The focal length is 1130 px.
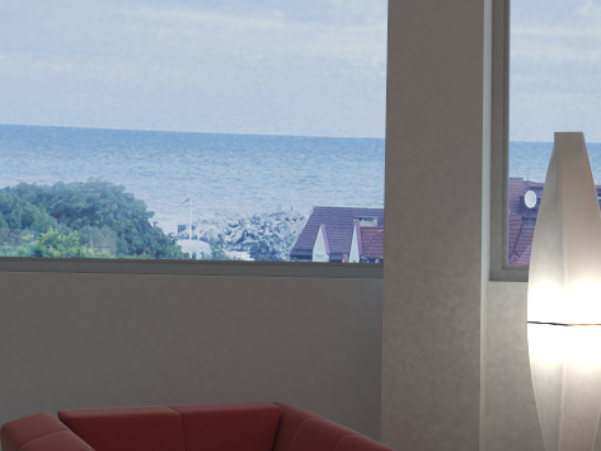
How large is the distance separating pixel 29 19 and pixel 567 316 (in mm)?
2959

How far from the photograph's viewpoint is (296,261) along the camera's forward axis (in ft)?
16.6

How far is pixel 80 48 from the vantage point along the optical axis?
17.7ft

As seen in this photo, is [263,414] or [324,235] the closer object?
[263,414]

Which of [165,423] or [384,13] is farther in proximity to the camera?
[384,13]

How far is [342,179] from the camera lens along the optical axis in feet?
16.4

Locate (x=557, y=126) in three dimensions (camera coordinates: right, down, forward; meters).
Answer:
(1.10, -0.42, 4.74)

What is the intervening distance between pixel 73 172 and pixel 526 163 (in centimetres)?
211

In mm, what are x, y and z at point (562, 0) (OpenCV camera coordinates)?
(1131, -972, 4760)

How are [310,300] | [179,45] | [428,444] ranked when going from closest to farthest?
1. [428,444]
2. [310,300]
3. [179,45]

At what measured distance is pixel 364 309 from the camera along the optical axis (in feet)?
15.8

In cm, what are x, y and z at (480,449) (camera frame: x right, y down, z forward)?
(72, 89, 451)

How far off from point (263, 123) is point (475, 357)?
1.46 m

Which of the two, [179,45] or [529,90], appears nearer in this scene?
[529,90]

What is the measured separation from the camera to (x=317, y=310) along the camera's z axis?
4.88 m

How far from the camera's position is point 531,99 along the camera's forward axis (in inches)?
188

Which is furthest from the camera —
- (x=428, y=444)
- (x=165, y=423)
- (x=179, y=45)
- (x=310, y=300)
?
(x=179, y=45)

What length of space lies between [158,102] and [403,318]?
1589 millimetres

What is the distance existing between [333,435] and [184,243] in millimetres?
1610

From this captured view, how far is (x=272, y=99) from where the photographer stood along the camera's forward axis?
16.8 ft

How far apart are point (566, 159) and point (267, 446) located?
1529mm

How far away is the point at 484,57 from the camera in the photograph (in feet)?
14.9

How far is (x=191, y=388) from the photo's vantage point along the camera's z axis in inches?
198
